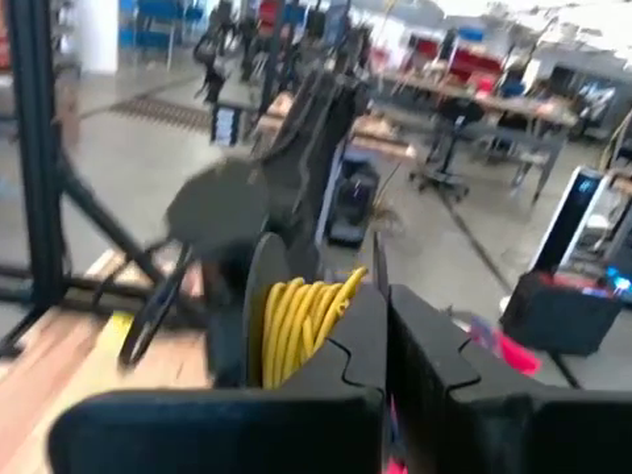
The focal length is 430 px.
Need to know the nearer one: the spot at 331,238 or the spot at 554,250. -> spot at 554,250
So how far away from us is the spot at 5,456 in this picture in centimeters? -> 47
I'd like to know which is nearer the camera: the spot at 578,157 or the spot at 615,149. -> spot at 615,149
Answer this for the image: the spot at 458,289 closer to the camera than the spot at 158,177? Answer yes or no. -> yes
In the actual world, the spot at 331,238 is how far from the spot at 5,456 in centimeters? -> 263
Q: distance between the spot at 615,149 and the spot at 458,289 in centimeters? -> 198
